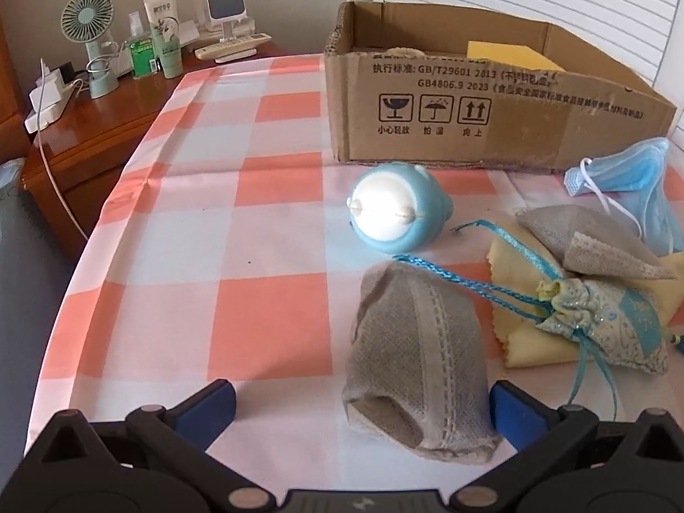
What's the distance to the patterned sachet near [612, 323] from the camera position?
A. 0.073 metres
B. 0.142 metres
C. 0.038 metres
B.
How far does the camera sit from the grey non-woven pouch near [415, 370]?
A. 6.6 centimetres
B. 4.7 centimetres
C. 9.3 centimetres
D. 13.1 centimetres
D.
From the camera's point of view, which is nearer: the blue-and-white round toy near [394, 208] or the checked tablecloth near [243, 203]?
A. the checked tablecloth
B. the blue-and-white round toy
B.
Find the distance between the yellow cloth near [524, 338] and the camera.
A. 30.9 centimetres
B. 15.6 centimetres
B.
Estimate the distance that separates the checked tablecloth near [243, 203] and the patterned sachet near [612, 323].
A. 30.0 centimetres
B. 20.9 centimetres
B.
